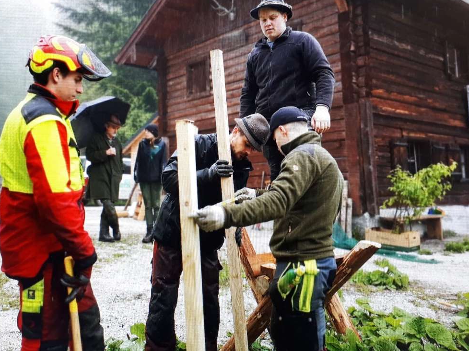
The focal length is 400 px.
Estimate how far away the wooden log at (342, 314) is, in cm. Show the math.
Opposite edges: (335, 293), (360, 339)
Actual span ≈ 37.7 cm
Span in pixels = √((360 - 335)² + (339 - 293)²) = 52 px
Distance = focal length × actual span / span in pixels = 400 × 37.7 / 52 = 290.0 cm
